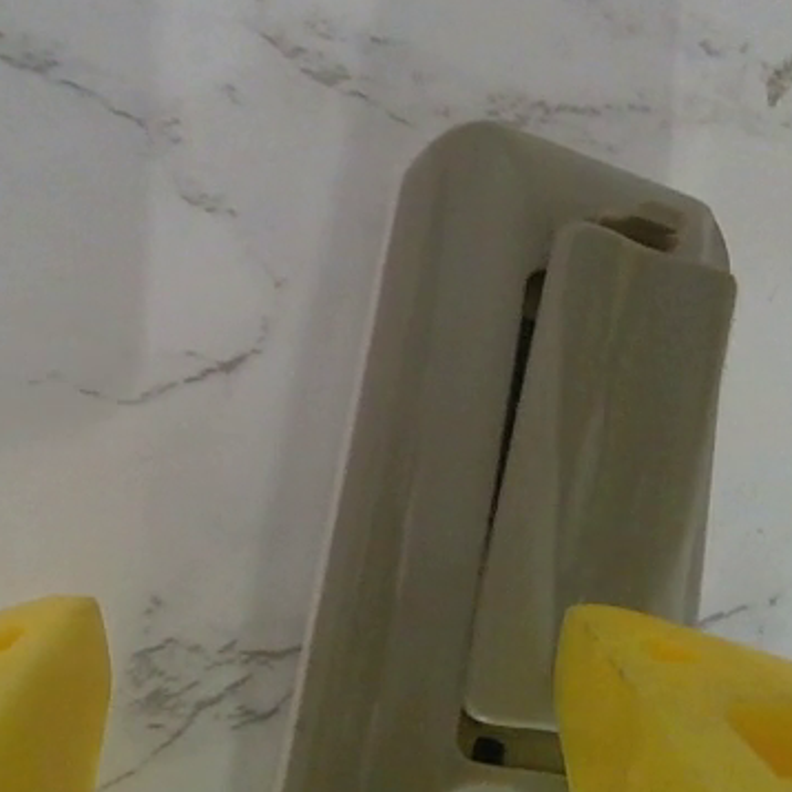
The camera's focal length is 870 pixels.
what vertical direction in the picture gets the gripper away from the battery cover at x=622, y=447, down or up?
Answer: down
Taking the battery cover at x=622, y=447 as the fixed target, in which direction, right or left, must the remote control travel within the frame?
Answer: right
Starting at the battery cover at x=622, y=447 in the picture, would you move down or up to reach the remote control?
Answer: down
